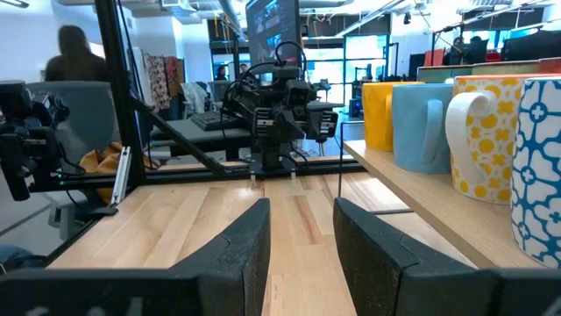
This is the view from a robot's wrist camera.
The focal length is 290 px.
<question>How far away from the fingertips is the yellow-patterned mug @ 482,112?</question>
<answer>approximately 7.6 inches</answer>
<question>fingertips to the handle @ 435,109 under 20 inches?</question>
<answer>yes</answer>
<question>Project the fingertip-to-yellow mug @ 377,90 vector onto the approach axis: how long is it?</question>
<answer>approximately 12.9 inches</answer>
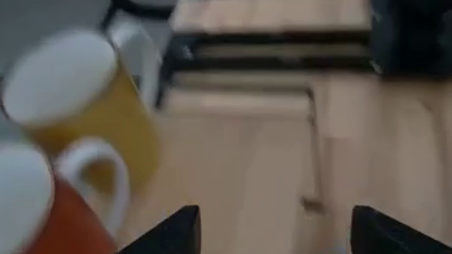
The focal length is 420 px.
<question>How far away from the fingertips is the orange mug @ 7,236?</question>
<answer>approximately 7.3 inches</answer>
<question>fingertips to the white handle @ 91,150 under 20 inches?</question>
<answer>yes</answer>
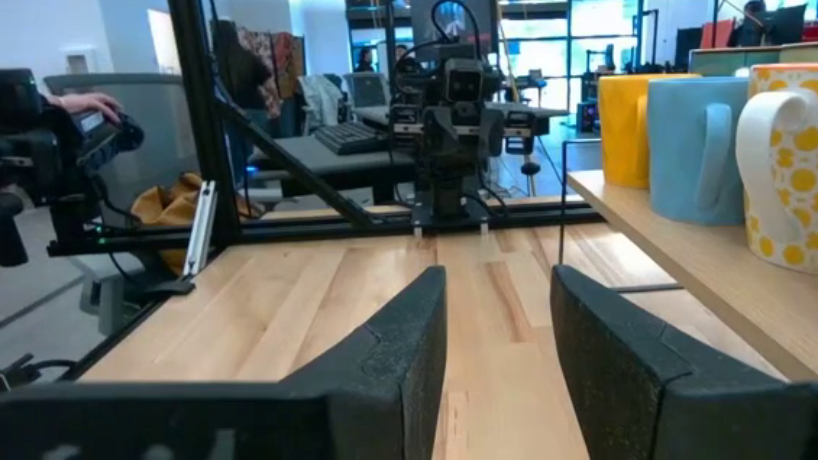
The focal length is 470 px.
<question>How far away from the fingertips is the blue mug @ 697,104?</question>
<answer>approximately 9.8 inches</answer>
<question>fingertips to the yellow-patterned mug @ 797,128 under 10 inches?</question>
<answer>yes</answer>
